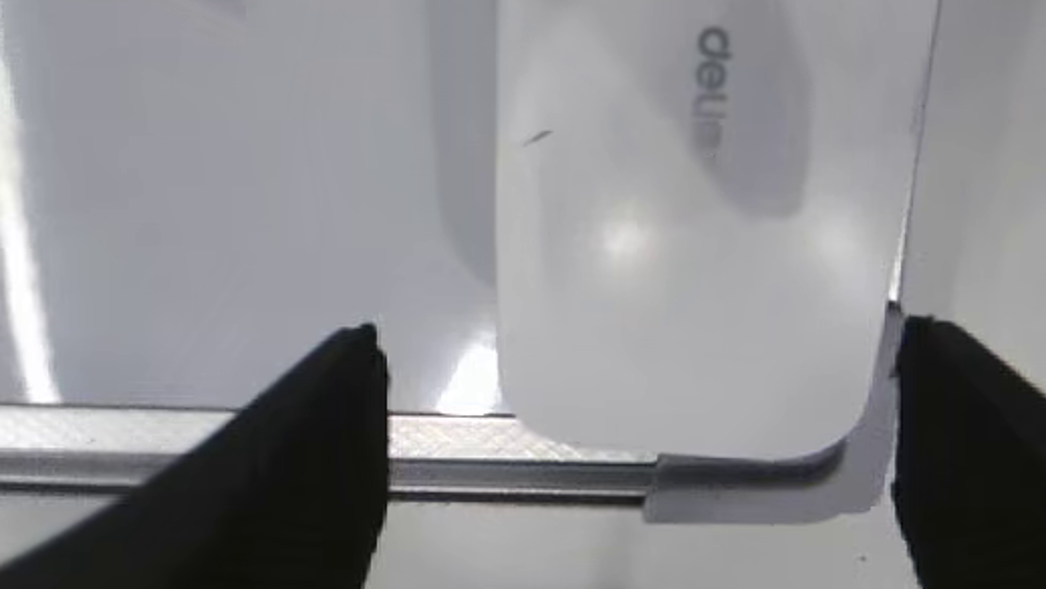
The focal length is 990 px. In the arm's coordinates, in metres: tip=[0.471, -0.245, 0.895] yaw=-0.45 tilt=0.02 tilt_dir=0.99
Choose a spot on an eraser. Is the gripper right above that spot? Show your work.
Eraser: pixel (714, 95)
Where the gripper would land: (634, 238)
Offset right in the picture ≈ 0.012 m
Offset up in the picture ≈ 0.024 m
Picture right, in the arm's axes = (cos(yaw), sin(yaw)) = (cos(-0.45), sin(-0.45)) = (0.900, -0.435)
Picture up, in the arm's axes = (-sin(yaw), cos(yaw)) = (0.435, 0.900)
Move = offset right · picture right + offset up · picture up = 0.012 · (0.900, -0.435) + 0.024 · (0.435, 0.900) = (0.021, 0.016) m
Target = tip + move = (0.471, -0.245) + (0.021, 0.016) = (0.492, -0.229) m
Distance to move = √(0.021² + 0.016²) = 0.026 m
Lined up (within 0.02 m)? 0.026 ≥ 0.02, so no
